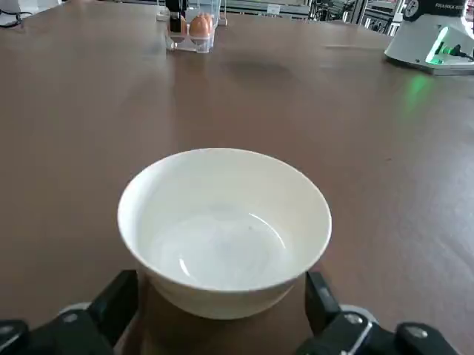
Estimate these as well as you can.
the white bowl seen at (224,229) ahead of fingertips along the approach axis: 4 cm
